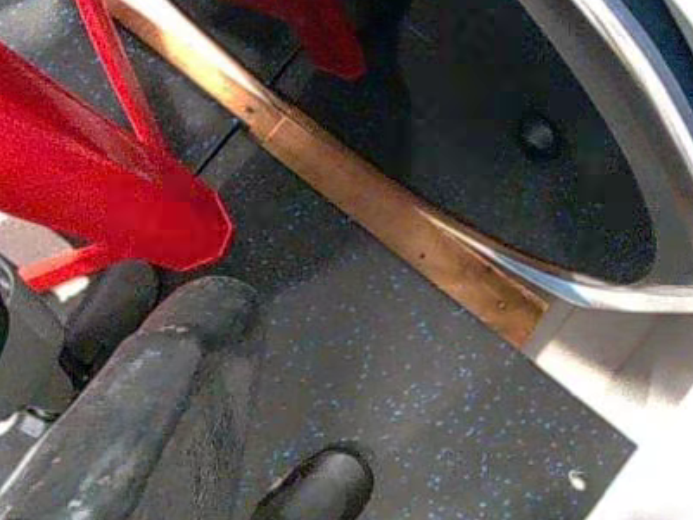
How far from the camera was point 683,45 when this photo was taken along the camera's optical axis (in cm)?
20.1

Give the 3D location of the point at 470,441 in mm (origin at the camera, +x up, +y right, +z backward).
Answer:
(-168, 116, -647)

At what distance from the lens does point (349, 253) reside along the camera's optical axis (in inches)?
26.47

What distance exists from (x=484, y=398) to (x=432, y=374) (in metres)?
0.05

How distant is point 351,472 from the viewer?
25.08 inches

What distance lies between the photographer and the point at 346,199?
70.8 centimetres

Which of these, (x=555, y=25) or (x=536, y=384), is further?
(x=536, y=384)

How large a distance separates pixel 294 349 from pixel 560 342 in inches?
12.54

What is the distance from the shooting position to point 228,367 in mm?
79

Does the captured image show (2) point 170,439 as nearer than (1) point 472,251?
Yes

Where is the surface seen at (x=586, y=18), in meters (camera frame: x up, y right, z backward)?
(0.063, 0.063, -0.179)

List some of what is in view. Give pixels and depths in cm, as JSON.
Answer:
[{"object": "speckled dark floor", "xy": [419, 413], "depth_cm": 65.3}]

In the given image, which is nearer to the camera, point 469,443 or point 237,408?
point 237,408

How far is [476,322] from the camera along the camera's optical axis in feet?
2.16

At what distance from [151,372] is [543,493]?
2.096 feet

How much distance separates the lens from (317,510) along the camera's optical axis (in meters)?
0.61

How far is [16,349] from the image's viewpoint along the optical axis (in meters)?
0.43

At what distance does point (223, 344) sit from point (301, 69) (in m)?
0.58
